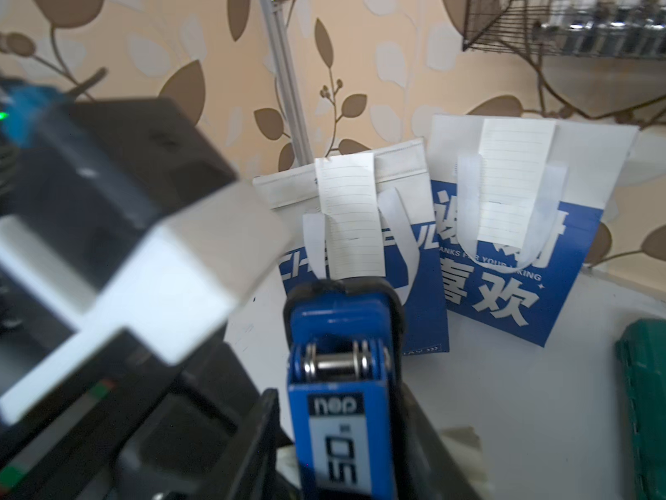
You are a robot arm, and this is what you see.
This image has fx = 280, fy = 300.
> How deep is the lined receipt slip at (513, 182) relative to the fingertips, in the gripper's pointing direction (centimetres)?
27.2 cm or so.
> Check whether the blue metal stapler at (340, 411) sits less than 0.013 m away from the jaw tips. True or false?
False.
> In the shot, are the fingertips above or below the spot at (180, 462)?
In the shot, the fingertips are above the spot at (180, 462).
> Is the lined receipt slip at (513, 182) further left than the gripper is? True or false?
False.
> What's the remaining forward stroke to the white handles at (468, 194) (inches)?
11.2 in along the approach axis.
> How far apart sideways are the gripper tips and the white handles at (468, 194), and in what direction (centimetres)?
For the white handles at (468, 194): 17.3 cm to the right.
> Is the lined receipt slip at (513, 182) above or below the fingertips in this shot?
In the shot, the lined receipt slip at (513, 182) is above the fingertips.
